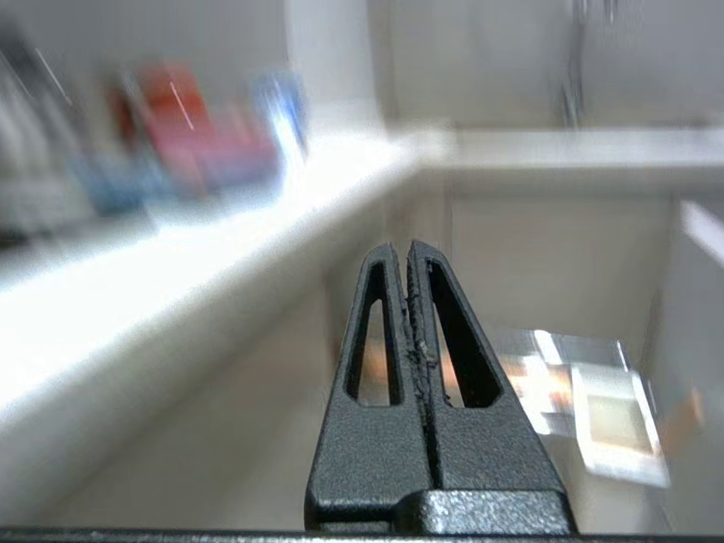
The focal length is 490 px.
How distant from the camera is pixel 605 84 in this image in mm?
1227

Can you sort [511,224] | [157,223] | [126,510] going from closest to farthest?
[126,510] → [157,223] → [511,224]

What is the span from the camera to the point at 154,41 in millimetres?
808

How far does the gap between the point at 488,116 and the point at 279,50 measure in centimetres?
77.4

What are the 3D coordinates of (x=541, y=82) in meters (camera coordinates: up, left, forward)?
(0.485, -0.457, 1.276)

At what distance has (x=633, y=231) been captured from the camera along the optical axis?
0.725 meters

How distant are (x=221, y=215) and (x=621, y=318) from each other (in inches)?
25.68

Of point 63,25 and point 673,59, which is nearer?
point 63,25

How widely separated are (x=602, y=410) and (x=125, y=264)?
529 mm

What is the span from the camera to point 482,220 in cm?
78.5

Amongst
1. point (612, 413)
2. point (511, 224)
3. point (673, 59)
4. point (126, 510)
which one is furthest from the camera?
point (673, 59)

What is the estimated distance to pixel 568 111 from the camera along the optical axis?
4.172 ft

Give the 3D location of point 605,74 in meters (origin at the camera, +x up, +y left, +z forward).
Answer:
(0.484, -0.596, 1.219)

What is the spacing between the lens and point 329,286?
533mm

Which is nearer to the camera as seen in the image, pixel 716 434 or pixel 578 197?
pixel 716 434

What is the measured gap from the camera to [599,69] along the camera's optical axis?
4.005ft

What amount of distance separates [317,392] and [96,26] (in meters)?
0.748

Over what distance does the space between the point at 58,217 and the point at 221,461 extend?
24.7cm

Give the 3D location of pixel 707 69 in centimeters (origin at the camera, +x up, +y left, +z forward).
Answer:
(46.6, -79.4, 114.6)

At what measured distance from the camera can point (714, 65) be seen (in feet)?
3.741

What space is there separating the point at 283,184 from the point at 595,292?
52.6cm

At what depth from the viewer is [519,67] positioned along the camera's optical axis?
1.280 m

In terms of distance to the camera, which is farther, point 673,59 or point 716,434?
point 673,59
